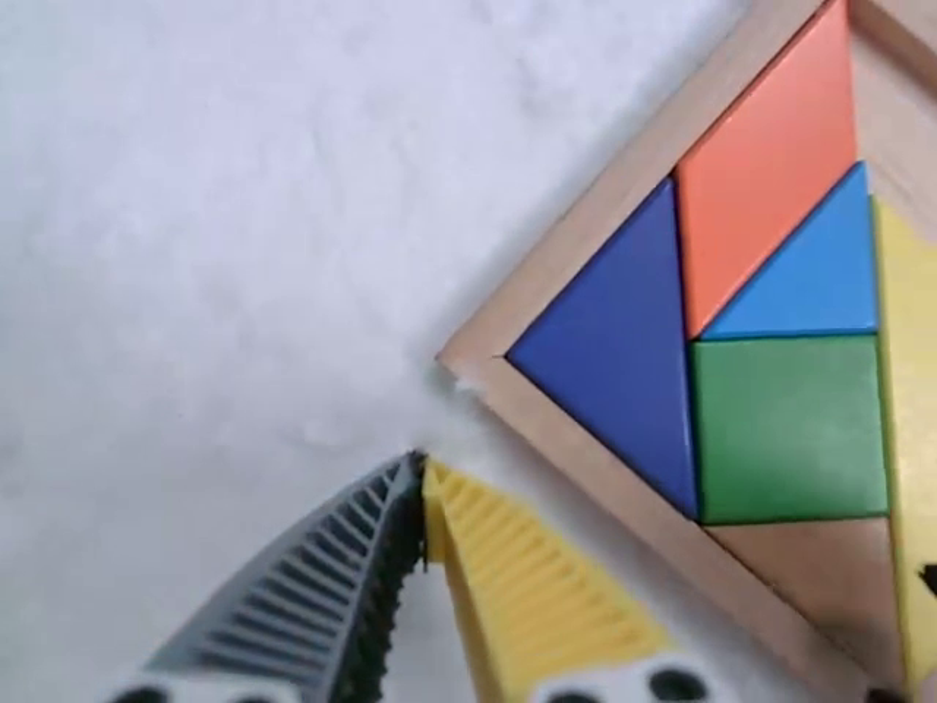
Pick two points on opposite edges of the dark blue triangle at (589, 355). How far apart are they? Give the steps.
Actual size: about 3.6 cm
Edge pixels: (510, 361), (685, 348)
Size in pixels = sqrt((685 - 510)^2 + (361 - 348)^2) = 175 px
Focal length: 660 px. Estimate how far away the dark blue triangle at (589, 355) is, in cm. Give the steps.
Distance from the camera = focal length * actual size / size in pixels = 660 * 3.6 / 175 = 13.6 cm
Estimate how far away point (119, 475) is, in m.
0.142
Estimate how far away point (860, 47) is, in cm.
13.8
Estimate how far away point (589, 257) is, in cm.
13.6
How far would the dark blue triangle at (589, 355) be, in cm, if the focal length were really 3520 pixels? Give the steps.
Distance from the camera = focal length * actual size / size in pixels = 3520 * 3.6 / 175 = 72.4 cm
